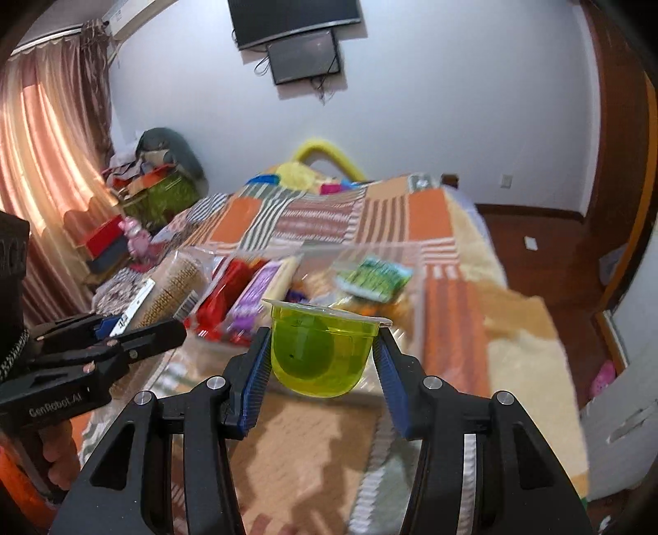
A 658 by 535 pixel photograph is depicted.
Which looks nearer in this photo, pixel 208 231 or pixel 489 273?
pixel 489 273

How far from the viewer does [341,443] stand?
0.571ft

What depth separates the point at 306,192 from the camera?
769 millimetres

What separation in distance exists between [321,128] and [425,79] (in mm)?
687

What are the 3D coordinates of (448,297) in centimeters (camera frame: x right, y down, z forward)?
(14.0, 2.7, 25.8)

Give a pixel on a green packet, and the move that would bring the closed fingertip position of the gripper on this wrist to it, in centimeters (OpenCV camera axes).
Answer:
(372, 276), offset (4.5, -3.4, 9.8)

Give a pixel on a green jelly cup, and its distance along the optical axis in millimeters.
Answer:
[323,350], 90 millimeters

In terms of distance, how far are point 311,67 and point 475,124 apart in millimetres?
987

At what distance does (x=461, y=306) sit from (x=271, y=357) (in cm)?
21.6

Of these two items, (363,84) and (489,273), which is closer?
(489,273)

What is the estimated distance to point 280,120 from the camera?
132.7 centimetres

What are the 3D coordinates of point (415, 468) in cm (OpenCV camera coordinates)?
(7.0, 14.5, 13.8)

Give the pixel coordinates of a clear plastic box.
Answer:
[415, 288]

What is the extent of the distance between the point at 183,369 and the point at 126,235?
989 mm

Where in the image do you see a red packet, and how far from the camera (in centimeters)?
(222,296), 23.2 centimeters

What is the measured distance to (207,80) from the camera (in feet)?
3.818

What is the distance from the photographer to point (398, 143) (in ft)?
4.292

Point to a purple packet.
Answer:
[257, 296]

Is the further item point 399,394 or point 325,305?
point 325,305

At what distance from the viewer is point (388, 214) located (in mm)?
581

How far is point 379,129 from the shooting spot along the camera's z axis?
1276 mm

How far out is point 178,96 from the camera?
1236 mm
